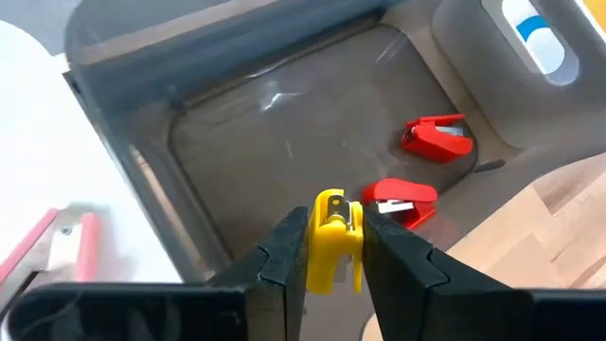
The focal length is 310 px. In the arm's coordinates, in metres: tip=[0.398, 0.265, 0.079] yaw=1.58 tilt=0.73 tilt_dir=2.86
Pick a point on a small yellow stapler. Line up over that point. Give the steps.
Small yellow stapler: at (330, 236)
Spot straight below the gripper: (333, 227)
Gap right in the picture ≈ -0.006 m
Gap up in the picture ≈ -0.006 m
Picture right, in the arm's axes = (cos(yaw), sin(yaw)) = (cos(1.58), sin(1.58)) = (-0.009, 1.000)
Picture up, in the arm's axes = (-sin(yaw), cos(yaw)) = (-1.000, -0.009)
Move = gap right × picture right + gap up × picture up = -0.006 × (-0.009, 1.000) + (-0.006) × (-1.000, -0.009) = (0.006, -0.006) m
Target = tip + move = (0.398, 0.265) + (0.006, -0.006) = (0.404, 0.259) m
Distance to move = √(0.006² + (-0.006)²) = 0.008 m
Lined up already (within 0.02 m)? 0.008 < 0.02, so yes
